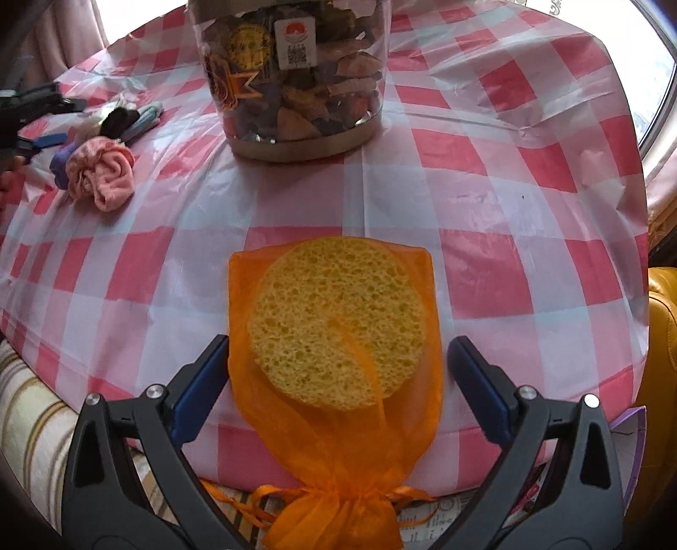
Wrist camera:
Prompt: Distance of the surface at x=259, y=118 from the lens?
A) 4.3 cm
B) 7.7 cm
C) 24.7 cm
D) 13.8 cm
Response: D

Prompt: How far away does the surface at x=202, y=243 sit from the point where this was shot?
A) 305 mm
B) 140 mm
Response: B

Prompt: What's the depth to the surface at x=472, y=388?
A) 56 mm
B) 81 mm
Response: B

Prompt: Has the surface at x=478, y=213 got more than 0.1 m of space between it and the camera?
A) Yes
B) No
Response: A

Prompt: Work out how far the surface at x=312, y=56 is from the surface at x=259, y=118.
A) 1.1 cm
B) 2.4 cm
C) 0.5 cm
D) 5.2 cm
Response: D

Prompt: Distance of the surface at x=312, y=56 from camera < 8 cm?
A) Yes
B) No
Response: B

